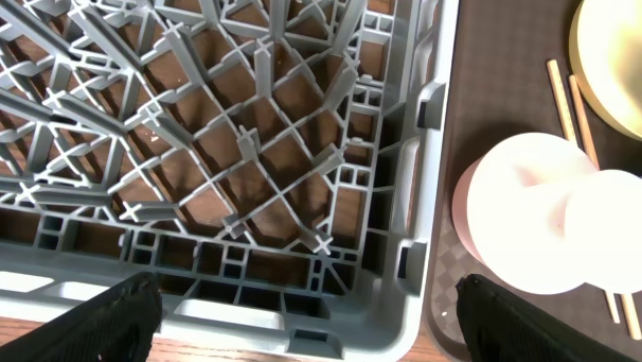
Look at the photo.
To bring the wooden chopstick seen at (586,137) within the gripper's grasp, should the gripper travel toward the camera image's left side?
no
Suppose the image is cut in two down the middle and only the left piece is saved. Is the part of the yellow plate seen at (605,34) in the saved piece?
no
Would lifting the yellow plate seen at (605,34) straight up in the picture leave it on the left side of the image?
no
